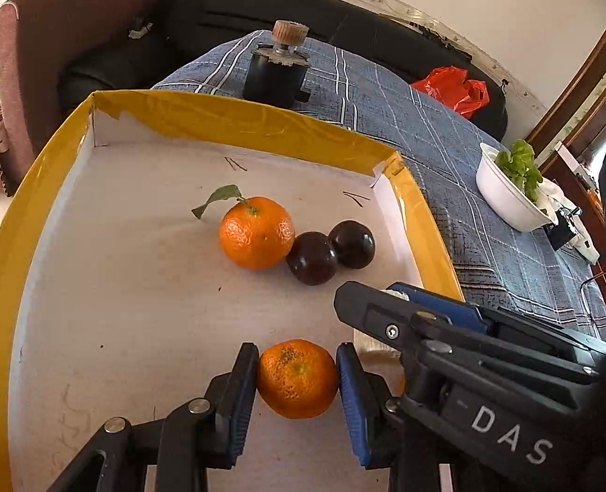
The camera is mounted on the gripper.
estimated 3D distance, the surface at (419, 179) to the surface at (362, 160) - 88 mm.
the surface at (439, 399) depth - 55 mm.
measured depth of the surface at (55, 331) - 91 mm.
